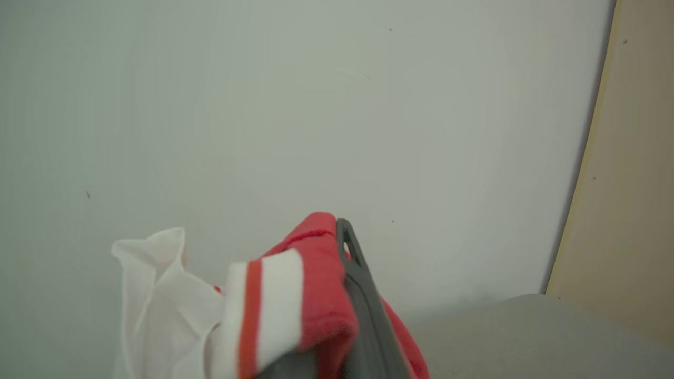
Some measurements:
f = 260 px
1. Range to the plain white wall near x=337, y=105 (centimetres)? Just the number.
46.1
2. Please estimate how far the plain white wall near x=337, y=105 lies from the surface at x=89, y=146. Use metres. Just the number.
0.379
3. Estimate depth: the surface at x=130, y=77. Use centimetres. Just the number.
34.4
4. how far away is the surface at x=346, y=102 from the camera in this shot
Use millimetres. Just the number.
465
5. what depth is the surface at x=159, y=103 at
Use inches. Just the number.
14.3
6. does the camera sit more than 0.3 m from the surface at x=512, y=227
yes
